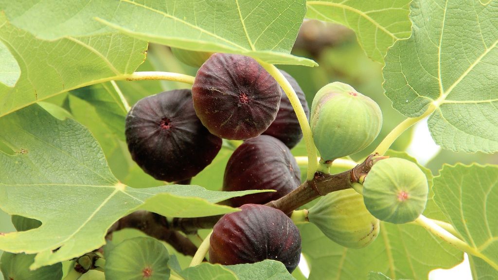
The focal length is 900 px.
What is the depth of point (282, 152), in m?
0.512
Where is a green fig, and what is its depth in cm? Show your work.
Position in the image: (344, 120)
Edge pixels: (338, 157), (347, 84)
Apparent span = sqrt((347 - 338)^2 + (157 - 84)^2) = 74 px
Physical span: about 3.6 cm
Depth = focal length * physical span / apparent span = 900 * 3.6 / 74 = 43.8 cm
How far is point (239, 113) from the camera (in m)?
0.473
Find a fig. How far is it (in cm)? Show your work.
Position in the image: (169, 137)
Edge pixels: (137, 102), (201, 170)
Apparent span = sqrt((201 - 137)^2 + (170 - 102)^2) = 93 px
Physical span: about 5.2 cm
Depth = focal length * physical span / apparent span = 900 * 5.2 / 93 = 50.3 cm
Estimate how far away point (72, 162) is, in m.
0.470
